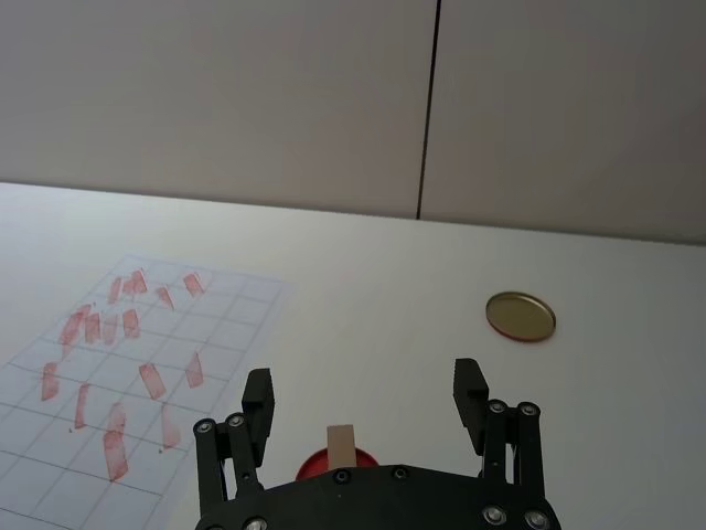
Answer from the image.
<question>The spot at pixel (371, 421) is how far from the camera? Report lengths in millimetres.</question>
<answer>339 mm</answer>
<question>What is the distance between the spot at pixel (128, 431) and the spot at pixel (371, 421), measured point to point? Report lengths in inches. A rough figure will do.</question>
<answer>7 in</answer>
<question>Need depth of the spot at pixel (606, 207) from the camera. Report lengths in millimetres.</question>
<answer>498 mm</answer>
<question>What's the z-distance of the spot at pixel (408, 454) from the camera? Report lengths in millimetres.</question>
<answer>319 mm</answer>
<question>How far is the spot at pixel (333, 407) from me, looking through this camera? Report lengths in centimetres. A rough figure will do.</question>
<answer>35 cm</answer>
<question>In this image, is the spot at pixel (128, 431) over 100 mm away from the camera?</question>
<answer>yep</answer>
